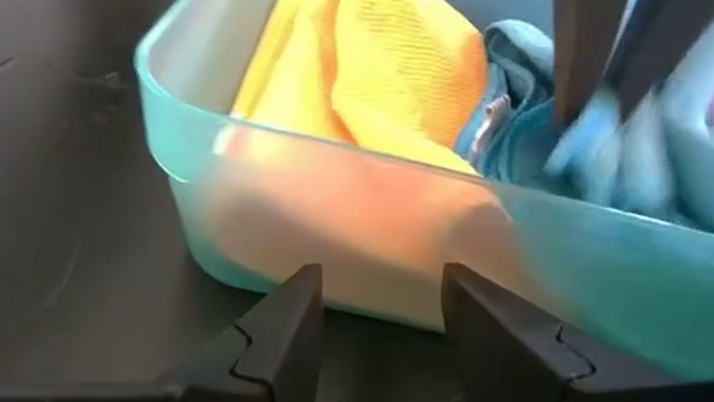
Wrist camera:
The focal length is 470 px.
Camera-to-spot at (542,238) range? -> 10.1 cm
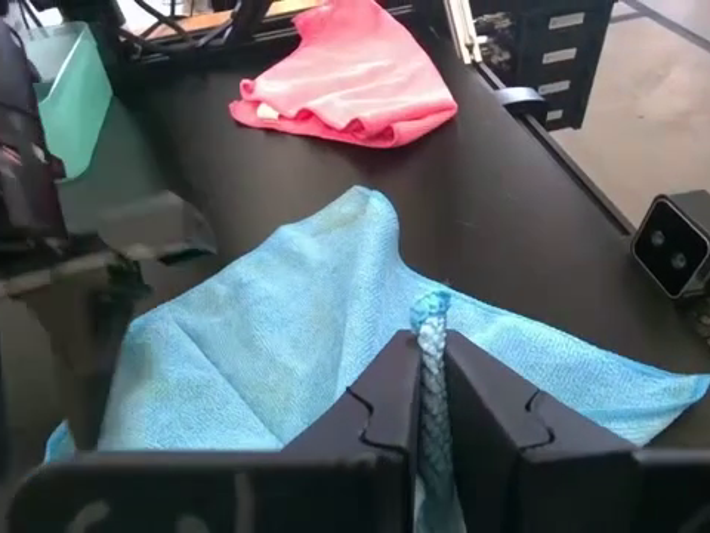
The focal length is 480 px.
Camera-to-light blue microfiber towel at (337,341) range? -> 26.7 cm
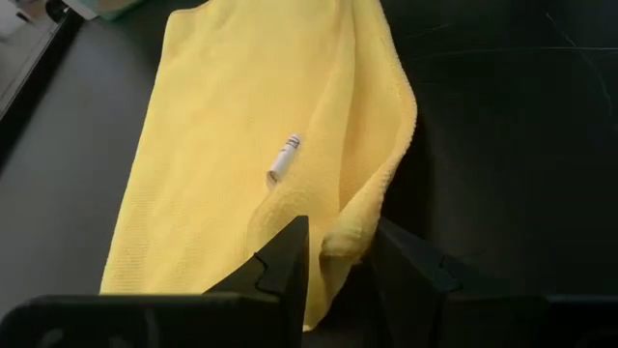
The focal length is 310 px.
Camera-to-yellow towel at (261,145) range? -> 18.8 cm
